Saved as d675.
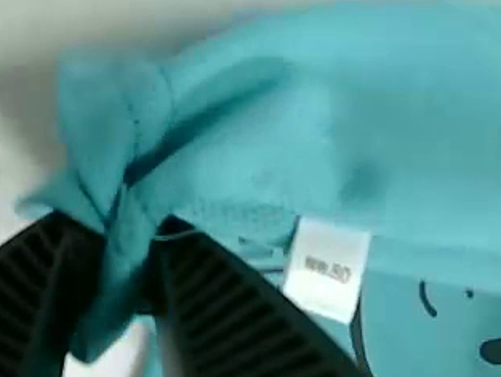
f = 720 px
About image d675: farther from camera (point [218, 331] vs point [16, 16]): point [16, 16]
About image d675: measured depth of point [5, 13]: 183 mm
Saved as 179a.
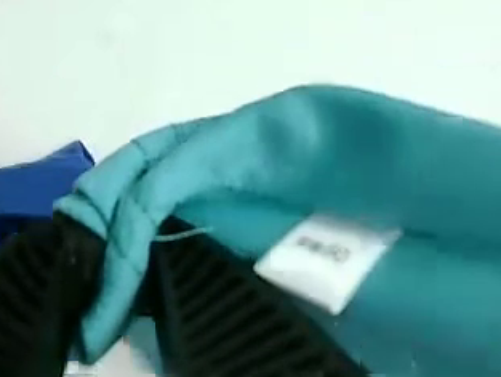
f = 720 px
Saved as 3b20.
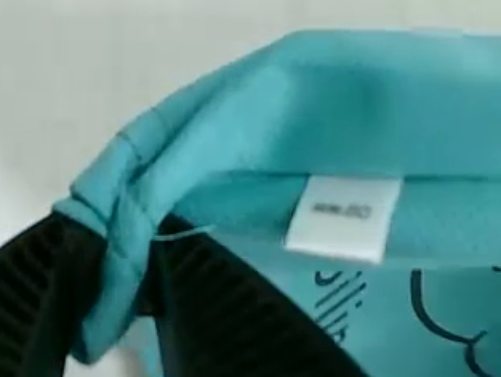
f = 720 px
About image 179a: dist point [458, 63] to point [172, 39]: 190 mm
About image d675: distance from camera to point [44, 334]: 100 mm
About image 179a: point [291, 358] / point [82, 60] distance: 429 mm
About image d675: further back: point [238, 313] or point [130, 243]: point [130, 243]
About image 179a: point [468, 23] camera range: 503 mm
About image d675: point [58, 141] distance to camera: 199 mm
